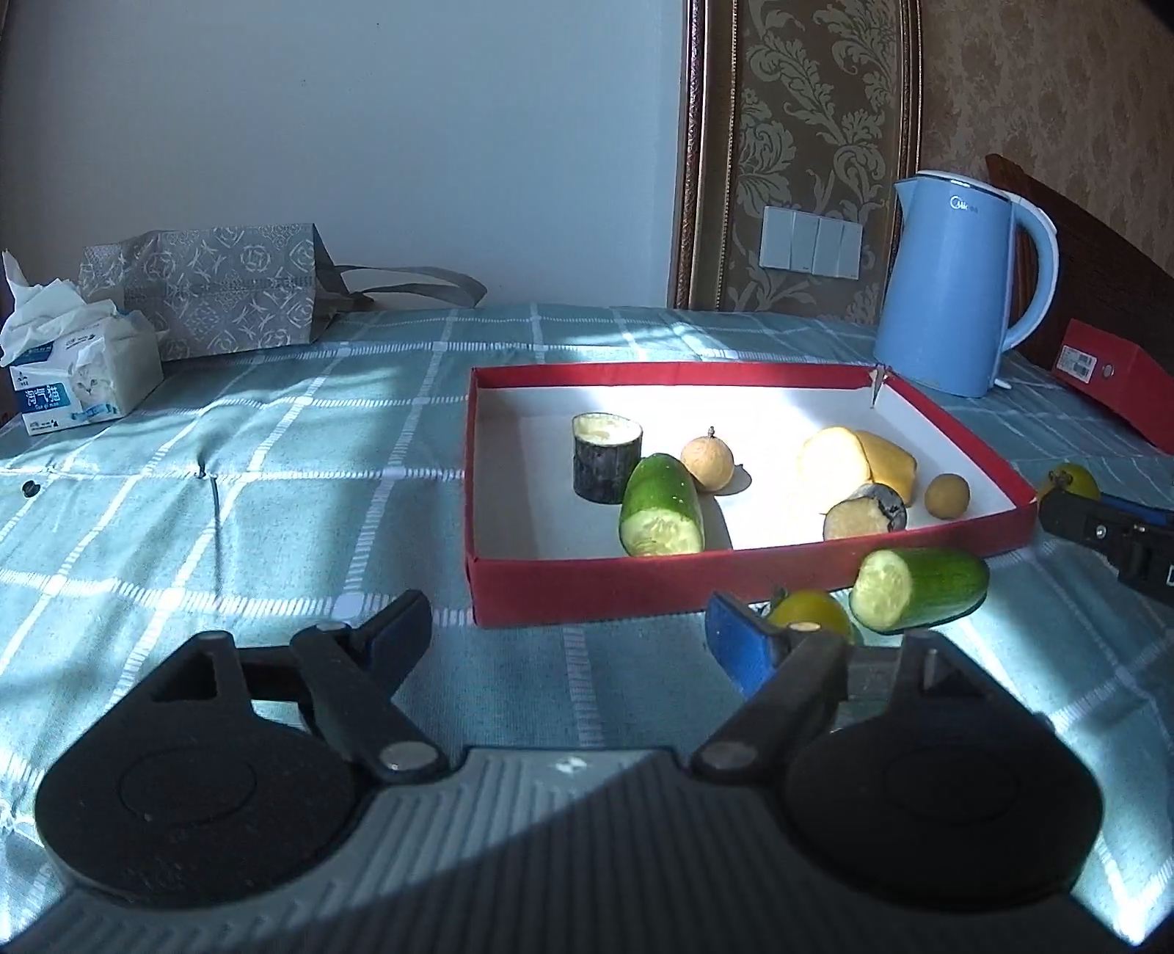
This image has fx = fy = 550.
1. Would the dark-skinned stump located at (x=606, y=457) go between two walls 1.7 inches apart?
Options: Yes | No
Yes
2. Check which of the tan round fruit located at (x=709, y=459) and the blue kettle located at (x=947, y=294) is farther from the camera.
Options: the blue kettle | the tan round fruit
the blue kettle
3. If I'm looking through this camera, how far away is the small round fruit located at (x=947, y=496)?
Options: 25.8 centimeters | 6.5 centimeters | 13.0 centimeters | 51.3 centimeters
25.8 centimeters
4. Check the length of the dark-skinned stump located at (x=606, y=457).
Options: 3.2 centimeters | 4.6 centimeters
4.6 centimeters
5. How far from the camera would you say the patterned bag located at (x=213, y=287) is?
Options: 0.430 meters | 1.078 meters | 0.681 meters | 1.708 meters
0.430 meters
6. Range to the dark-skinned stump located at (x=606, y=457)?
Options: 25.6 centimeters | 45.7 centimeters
25.6 centimeters
